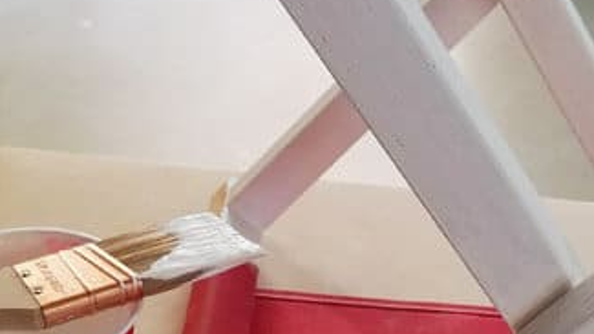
From the lens, the copper ferrule is about 65.6 cm away.
In this image, the depth of the surface at (412, 261) is roughly 89.8 cm.
Measured point to point, the surface at (507, 223) and the copper ferrule at (77, 283) are 20.0 cm apart.
The surface at (359, 318) appears at a camera distance of 85.5 cm.
